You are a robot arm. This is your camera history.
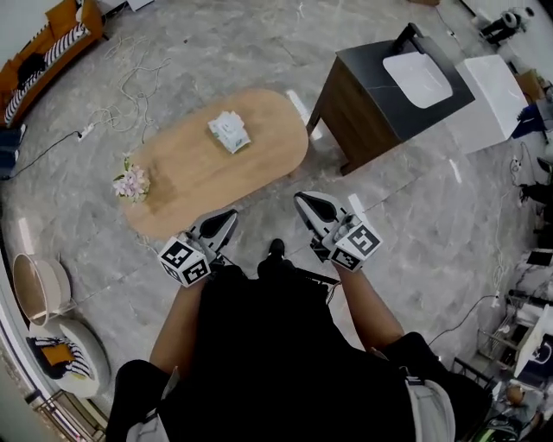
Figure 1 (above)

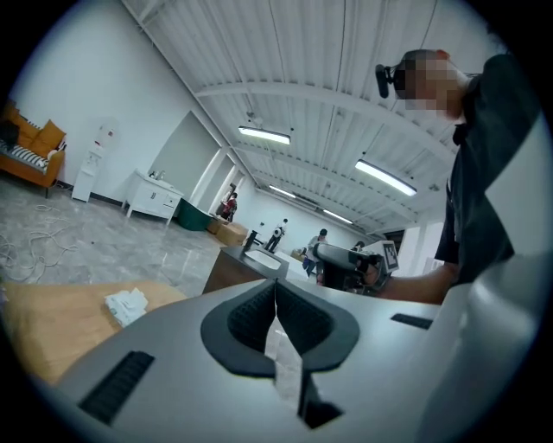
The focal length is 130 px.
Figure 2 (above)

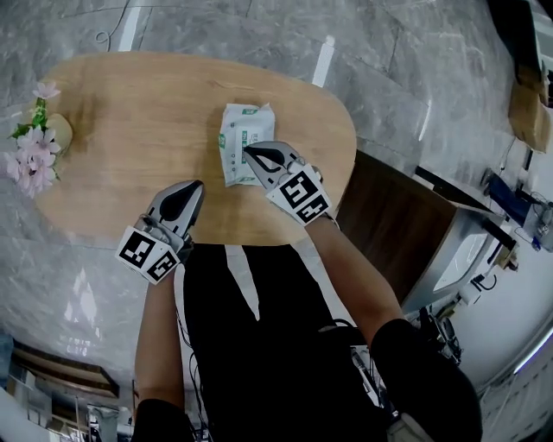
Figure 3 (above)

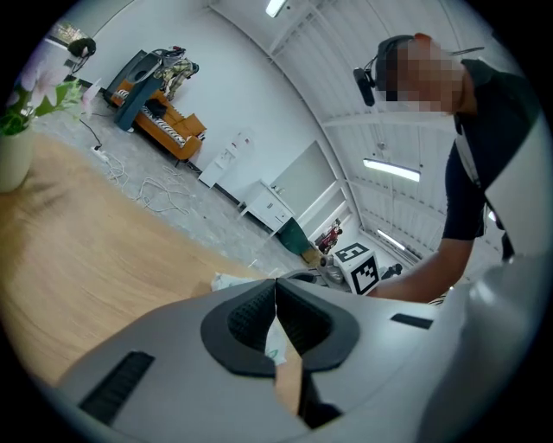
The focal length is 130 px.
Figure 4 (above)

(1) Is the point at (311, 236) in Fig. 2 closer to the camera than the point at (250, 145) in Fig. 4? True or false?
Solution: false
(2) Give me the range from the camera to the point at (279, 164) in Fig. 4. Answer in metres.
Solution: 2.86 m
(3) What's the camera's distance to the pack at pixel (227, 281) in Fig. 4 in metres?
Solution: 0.23 m
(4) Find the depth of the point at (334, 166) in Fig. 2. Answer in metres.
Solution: 2.72 m
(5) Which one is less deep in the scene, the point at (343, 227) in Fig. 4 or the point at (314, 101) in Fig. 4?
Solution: the point at (314, 101) in Fig. 4
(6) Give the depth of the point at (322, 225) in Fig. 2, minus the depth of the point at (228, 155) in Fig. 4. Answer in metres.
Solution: 2.47 m
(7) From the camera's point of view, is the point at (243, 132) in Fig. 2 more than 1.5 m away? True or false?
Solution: true
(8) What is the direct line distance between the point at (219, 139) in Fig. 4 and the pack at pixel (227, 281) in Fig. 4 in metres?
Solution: 2.69 m
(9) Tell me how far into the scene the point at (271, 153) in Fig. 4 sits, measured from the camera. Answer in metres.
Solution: 2.66 m
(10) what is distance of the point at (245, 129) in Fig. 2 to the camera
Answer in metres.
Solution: 2.32 m
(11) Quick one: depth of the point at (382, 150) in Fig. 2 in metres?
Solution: 1.64 m
